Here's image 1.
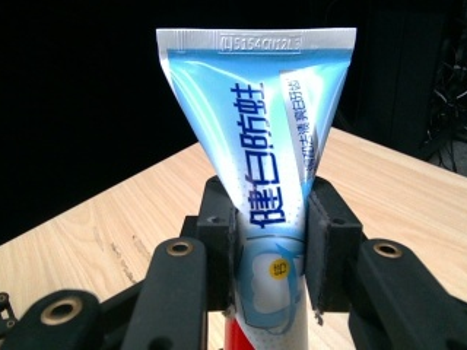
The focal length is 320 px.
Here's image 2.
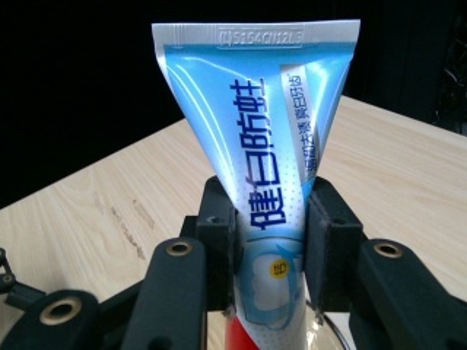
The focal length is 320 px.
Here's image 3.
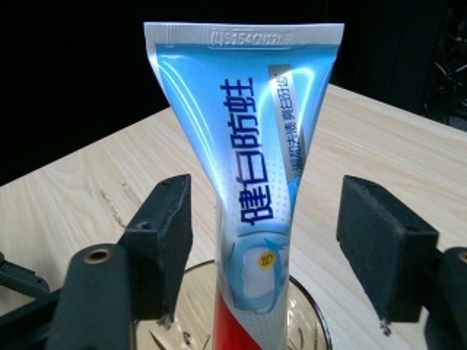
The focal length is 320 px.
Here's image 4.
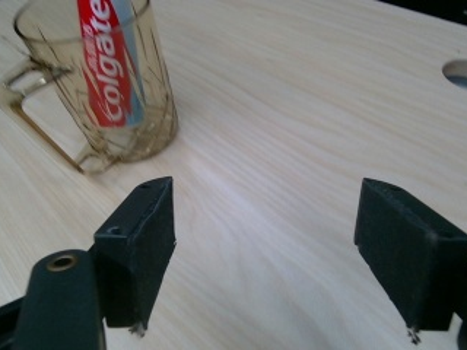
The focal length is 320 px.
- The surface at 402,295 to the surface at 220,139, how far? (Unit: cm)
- 19.0 centimeters
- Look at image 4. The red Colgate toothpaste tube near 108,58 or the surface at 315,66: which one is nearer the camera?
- the red Colgate toothpaste tube near 108,58
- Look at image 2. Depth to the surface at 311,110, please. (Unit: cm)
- 8.5 centimeters
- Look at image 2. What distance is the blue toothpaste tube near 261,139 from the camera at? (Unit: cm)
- 8.2 centimeters
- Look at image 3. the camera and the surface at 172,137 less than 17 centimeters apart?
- no
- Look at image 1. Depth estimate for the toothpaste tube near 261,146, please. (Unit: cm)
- 8.2 centimeters
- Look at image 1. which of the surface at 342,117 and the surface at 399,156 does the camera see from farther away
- the surface at 342,117
